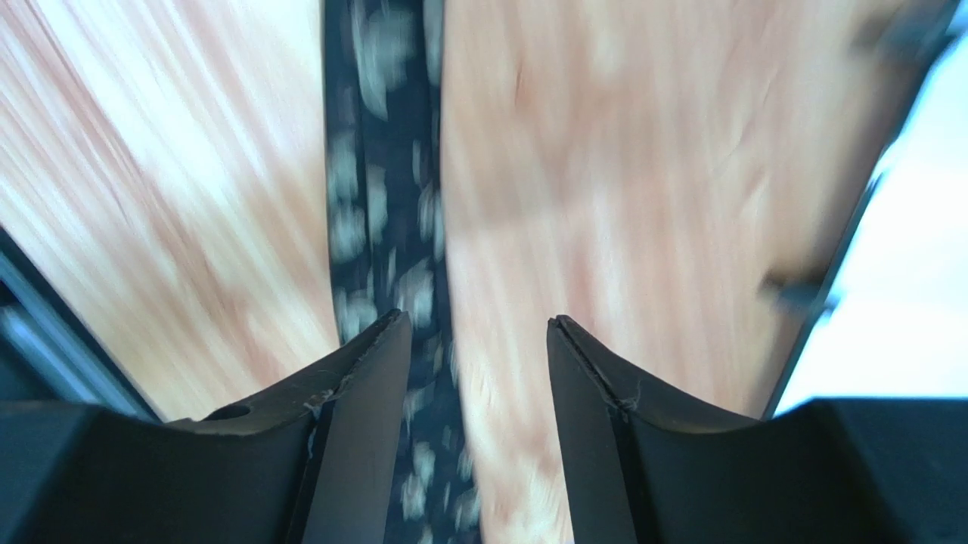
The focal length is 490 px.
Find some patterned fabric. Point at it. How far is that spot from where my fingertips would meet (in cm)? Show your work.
Where the fingertips would meet: pixel (475, 326), depth ~ 14.9 cm
Patterned fabric: pixel (381, 32), depth ~ 21.0 cm
Forward = object depth - fingertip depth = 21.0 - 14.9 = 6.1 cm
Right of the fingertips ~ -4.1 cm
Down from the fingertips ~ -12.0 cm
Straight-line distance = sqrt(forward**2 + right**2 + down**2) = sqrt(6.1**2 + (-4.1)**2 + (-12.0)**2) = 14.1 cm
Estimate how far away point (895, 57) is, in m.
0.25
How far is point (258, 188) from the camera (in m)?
0.23
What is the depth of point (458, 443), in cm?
32.0
